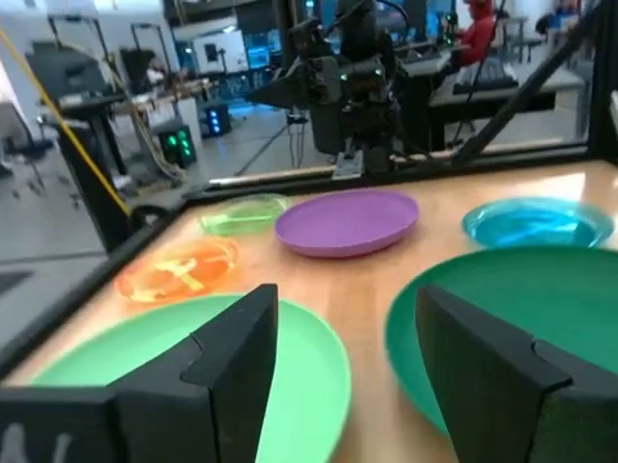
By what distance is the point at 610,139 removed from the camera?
658mm

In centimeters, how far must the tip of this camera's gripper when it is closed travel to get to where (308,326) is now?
23.4

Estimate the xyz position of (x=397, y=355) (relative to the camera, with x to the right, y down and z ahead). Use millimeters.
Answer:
(65, 92, 307)

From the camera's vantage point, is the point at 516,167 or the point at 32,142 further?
the point at 32,142

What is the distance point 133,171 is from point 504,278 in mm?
5509

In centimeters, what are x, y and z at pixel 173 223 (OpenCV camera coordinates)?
(-23.9, -1.5, 73.7)

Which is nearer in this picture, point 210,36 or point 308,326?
point 308,326

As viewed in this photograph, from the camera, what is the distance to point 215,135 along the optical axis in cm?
644.1

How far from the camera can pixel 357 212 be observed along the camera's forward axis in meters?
0.635

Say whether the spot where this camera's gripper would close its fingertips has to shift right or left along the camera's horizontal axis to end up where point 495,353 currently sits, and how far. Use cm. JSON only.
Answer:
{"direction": "right", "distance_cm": 2.0}

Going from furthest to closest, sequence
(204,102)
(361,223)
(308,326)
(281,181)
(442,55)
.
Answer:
(204,102) → (442,55) → (281,181) → (361,223) → (308,326)

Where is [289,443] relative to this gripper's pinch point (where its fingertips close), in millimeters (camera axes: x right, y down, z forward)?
(-24, 109, 143)

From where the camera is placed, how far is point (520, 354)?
0.217ft

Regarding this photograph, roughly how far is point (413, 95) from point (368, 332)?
908 millimetres

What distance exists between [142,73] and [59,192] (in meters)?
1.805

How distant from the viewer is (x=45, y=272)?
299.9cm

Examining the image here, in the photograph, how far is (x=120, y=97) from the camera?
15.251 feet

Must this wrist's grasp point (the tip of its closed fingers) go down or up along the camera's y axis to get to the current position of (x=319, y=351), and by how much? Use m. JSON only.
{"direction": "down", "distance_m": 0.071}

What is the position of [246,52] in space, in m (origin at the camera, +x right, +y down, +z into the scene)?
(-0.838, -2.408, 5.613)

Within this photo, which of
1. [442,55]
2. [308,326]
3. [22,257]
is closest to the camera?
[308,326]

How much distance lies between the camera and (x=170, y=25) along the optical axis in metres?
5.351

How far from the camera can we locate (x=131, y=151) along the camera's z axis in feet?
17.543

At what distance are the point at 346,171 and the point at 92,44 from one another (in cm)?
540.5

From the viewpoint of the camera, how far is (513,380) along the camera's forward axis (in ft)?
0.214

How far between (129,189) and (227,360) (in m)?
5.214

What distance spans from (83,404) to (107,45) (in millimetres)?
5970
